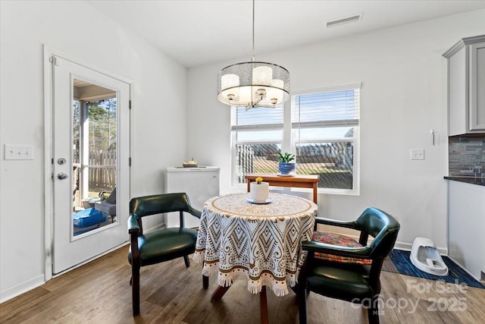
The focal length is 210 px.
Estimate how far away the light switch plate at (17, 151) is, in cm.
177.5
